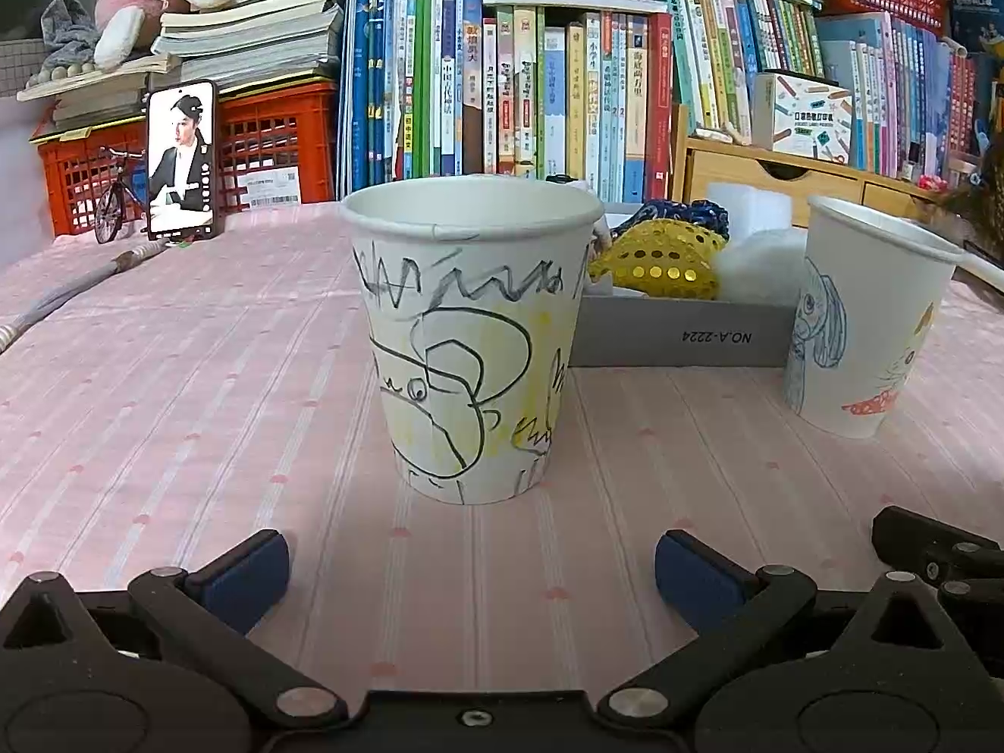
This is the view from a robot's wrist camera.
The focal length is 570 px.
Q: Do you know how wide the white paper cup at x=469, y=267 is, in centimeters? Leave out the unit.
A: 5.7
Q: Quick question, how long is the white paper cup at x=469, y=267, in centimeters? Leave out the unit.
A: 10.4
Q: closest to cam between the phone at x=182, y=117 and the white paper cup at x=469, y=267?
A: white paper cup
